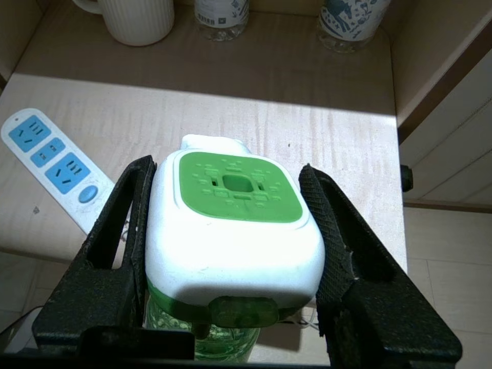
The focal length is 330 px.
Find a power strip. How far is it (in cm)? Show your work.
Position in the image: (52, 161)
Edge pixels: (39, 182), (78, 148)
Size in the image = √((78 - 39)² + (182 - 148)²) = 52 px
Physical size ≈ 5.5 cm
Distance = focal length · physical size / size in the image = 330 · 5.5 / 52 = 34.9 cm
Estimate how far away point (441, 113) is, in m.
0.678
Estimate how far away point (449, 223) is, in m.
1.118
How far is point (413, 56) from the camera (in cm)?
34.7
